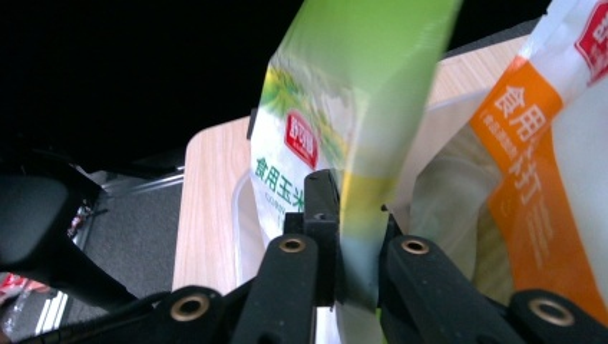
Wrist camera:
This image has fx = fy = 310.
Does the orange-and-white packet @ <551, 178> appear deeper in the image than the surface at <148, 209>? No
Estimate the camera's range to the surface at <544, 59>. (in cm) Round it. Roughly 14 centimeters from the viewpoint.
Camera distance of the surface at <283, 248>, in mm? Around 69 millimeters.
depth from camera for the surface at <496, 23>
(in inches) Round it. I'd estimate 38 inches.
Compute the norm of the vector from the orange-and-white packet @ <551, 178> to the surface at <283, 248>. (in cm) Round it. approx 10 centimeters
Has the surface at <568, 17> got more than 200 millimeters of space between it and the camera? No
